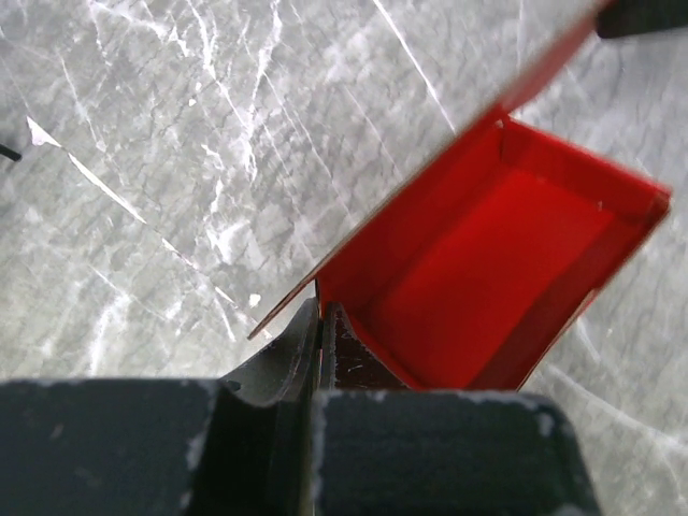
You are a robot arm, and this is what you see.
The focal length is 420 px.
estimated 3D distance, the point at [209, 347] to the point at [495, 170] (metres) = 0.175
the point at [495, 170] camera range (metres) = 0.222
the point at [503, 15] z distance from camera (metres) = 0.244
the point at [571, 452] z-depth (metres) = 0.031
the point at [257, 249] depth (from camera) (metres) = 0.224
